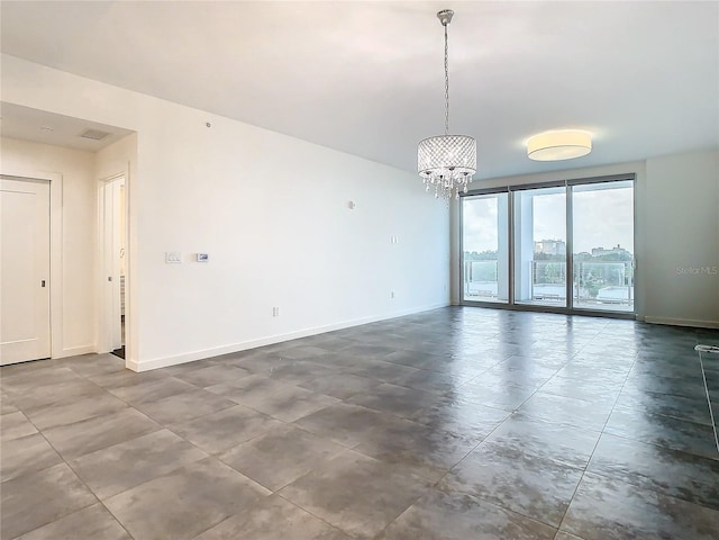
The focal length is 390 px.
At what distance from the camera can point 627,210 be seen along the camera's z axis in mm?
7328

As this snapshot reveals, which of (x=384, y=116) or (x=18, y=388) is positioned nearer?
(x=18, y=388)

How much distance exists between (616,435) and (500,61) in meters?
2.98

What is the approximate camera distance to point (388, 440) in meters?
2.51

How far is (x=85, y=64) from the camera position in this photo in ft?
11.1

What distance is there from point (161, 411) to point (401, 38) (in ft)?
11.1

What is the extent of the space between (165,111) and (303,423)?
3526mm

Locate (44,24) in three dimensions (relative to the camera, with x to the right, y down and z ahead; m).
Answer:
(-2.23, -1.74, 2.79)

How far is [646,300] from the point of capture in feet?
22.9

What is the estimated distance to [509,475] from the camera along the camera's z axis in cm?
209

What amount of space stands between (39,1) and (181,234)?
2228mm

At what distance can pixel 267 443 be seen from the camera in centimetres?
247

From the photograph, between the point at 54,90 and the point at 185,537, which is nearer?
the point at 185,537

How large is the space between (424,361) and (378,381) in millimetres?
872

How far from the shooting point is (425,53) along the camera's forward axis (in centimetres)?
320

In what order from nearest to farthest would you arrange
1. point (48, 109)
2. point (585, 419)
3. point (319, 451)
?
point (319, 451)
point (585, 419)
point (48, 109)

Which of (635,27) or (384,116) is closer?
(635,27)

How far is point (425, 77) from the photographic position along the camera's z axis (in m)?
3.63

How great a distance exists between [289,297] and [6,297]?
3140mm

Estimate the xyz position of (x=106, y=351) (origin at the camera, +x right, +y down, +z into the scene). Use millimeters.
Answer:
(-3140, 1010, 4875)

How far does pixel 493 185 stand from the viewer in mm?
8602

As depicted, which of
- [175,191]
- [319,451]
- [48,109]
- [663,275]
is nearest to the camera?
[319,451]

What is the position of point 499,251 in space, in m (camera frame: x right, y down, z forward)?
(3.17, -0.42, 8.91)
